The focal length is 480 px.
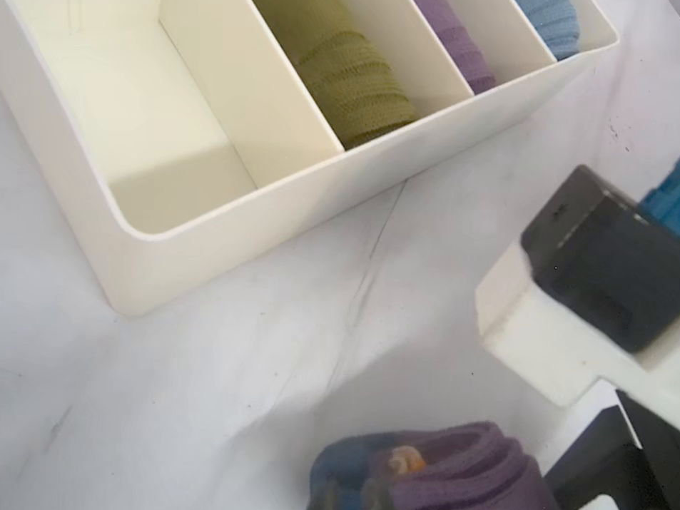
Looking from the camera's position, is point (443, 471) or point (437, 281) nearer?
point (443, 471)

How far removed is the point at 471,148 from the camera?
28.7 centimetres

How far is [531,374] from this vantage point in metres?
0.112

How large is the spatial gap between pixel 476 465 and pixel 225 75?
0.162 m

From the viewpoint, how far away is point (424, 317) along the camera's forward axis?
22.9 cm

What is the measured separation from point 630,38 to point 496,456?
1.455ft

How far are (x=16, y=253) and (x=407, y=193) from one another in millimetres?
172

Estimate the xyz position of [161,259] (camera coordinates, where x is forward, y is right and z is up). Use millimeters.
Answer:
(131, -48, -1)

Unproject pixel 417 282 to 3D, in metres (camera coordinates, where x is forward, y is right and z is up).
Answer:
(0.234, 0.038, -0.012)

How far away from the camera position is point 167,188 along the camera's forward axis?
0.638 feet

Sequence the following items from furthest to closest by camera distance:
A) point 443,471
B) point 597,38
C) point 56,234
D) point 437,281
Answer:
1. point 597,38
2. point 437,281
3. point 56,234
4. point 443,471

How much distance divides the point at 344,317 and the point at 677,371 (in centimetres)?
13.0

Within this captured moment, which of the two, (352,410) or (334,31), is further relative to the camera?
(352,410)

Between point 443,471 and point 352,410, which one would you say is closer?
point 443,471

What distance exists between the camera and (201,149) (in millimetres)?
206

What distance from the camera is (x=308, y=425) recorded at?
0.188 meters

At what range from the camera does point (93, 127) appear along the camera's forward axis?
0.190 m

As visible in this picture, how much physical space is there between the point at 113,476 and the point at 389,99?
0.152 meters

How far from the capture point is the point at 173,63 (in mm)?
214

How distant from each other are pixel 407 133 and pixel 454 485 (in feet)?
0.355

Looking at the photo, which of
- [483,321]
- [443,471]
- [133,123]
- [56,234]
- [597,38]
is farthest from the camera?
[597,38]

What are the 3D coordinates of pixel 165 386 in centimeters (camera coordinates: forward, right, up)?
(17.2, -6.1, -4.3)

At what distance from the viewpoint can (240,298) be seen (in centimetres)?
19.4
